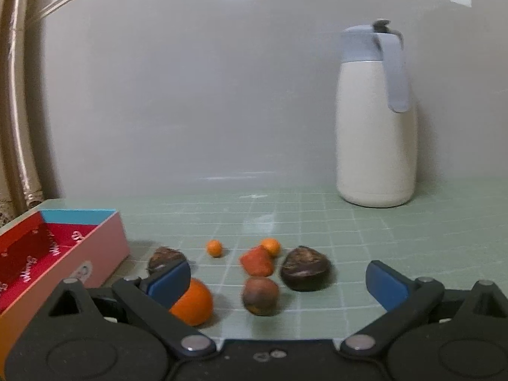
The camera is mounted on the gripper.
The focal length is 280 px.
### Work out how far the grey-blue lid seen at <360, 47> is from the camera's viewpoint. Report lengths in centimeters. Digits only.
32.7

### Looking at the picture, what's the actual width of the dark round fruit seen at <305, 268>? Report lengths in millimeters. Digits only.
43

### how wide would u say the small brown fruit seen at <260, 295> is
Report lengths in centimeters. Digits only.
2.9

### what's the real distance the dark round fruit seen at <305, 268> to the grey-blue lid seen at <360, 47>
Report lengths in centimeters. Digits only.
29.4

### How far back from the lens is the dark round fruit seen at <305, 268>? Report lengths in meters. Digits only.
0.228

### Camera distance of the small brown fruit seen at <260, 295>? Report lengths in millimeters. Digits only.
199

